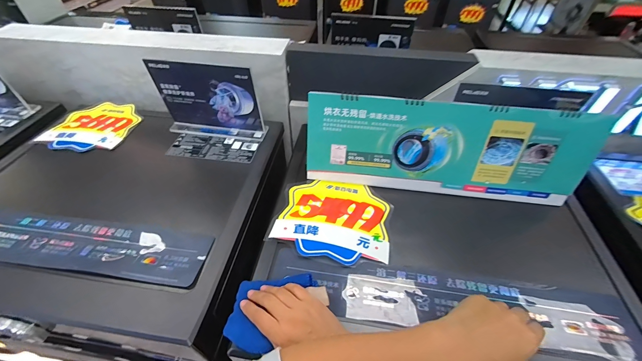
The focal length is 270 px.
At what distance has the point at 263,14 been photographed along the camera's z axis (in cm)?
239.0

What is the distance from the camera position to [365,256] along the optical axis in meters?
0.449

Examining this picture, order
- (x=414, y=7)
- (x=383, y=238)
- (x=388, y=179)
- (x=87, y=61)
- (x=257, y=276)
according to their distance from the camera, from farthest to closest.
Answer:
(x=414, y=7), (x=87, y=61), (x=388, y=179), (x=383, y=238), (x=257, y=276)

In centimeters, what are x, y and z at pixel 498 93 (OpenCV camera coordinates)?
(34.9, -17.0, 53.1)

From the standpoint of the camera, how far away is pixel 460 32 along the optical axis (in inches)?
47.76

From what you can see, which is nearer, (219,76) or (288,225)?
(288,225)

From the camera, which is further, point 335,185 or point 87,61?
point 87,61

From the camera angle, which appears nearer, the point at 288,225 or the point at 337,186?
the point at 288,225

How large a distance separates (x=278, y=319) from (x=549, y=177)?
2.286ft

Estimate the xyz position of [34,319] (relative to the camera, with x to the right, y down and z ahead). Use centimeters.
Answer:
(-43.4, 21.1, 41.1)

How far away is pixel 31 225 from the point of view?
49.1 centimetres

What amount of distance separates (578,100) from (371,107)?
404 millimetres

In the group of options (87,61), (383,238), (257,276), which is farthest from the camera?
(87,61)

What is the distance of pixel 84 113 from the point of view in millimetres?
727

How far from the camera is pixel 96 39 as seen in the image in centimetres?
70.4

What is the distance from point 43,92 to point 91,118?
0.943 ft

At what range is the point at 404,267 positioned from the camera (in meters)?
0.445

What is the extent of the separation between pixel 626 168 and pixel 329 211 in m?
0.685

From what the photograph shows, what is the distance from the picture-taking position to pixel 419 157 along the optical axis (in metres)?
0.507

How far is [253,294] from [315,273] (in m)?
0.101

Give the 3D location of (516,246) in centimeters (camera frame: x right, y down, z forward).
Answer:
(38.7, 13.1, 53.4)

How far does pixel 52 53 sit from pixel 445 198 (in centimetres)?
106.2

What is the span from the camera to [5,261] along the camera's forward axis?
428 mm
